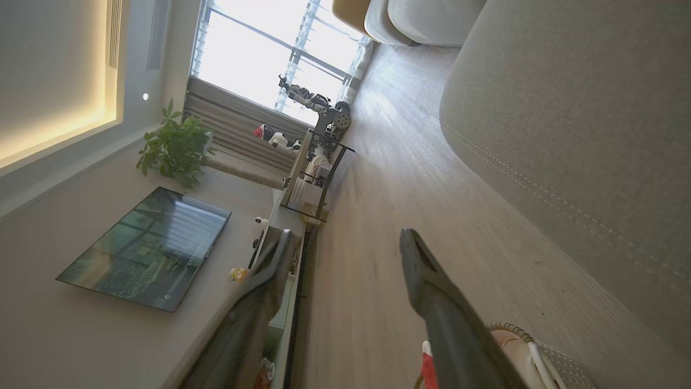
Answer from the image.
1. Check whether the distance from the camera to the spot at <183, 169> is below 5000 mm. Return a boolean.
True
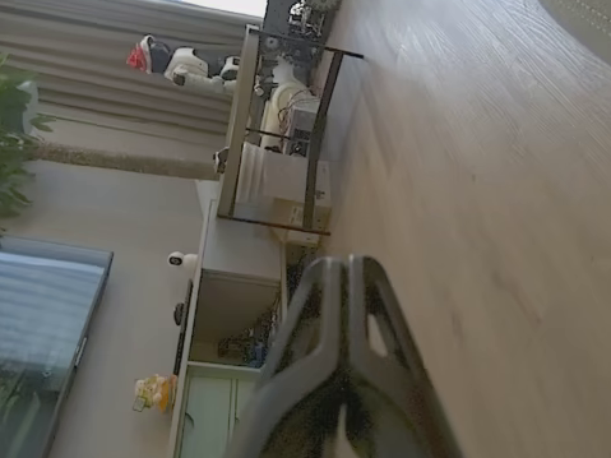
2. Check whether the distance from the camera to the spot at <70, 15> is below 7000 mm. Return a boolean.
True
